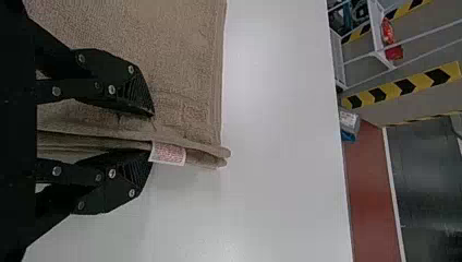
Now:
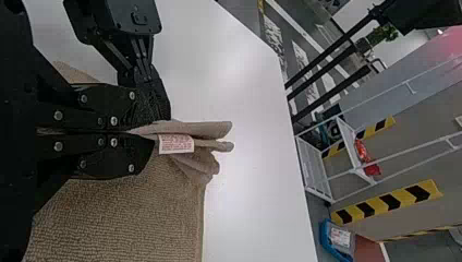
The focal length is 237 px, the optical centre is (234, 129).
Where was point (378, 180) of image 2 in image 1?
[398, 65]
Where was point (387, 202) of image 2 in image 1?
[401, 87]
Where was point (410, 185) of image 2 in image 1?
[431, 68]
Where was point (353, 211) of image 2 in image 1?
[364, 96]
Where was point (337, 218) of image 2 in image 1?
[347, 103]
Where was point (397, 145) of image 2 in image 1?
[430, 25]
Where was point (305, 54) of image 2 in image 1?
out of view
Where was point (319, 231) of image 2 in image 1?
hidden
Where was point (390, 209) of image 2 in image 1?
[403, 93]
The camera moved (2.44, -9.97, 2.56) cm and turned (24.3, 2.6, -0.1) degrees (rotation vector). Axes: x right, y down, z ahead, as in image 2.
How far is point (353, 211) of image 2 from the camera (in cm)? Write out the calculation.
Same point in image 1: (364, 96)
Lens distortion: small
Corrected for the turn = (364, 96) rotated by (-24.3, -2.6, 0.1) degrees = (354, 198)
Disparity in y = 198 − 211 = -13 px
Pixels from centre = 198 − 129 = 69 px
Depth = (focal length × move down − pixels from centre × move ahead) ÷ disparity = (237 × (-9.97) − 69 × 2.56) ÷ (-13) = (-2362.89 − 176.64) ÷ (-13) = -2539.53 ÷ (-13) = 195.3 cm
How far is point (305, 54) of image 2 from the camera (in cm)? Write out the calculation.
Same point in image 1: out of view, so can't triangulate
Depth ≈ 451.6 cm
